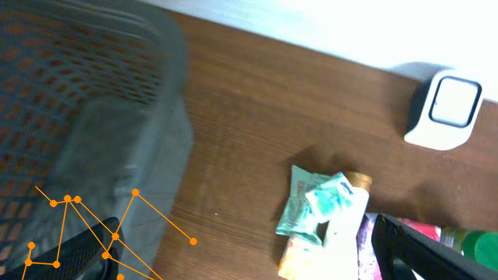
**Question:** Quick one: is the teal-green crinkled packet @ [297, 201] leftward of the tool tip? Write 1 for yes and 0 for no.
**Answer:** 0

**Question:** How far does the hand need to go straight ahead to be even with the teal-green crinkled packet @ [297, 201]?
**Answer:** 28.3 centimeters

